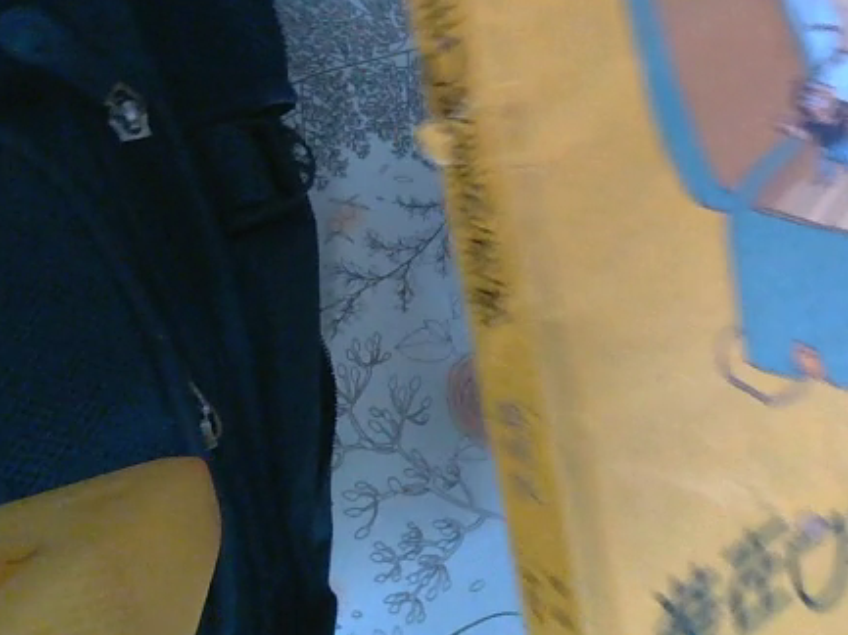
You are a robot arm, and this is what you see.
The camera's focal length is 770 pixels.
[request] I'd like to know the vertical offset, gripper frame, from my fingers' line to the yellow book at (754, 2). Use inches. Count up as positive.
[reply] 1.8
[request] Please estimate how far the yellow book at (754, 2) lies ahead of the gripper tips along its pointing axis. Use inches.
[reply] 2.8
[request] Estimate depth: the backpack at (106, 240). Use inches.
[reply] 7.1
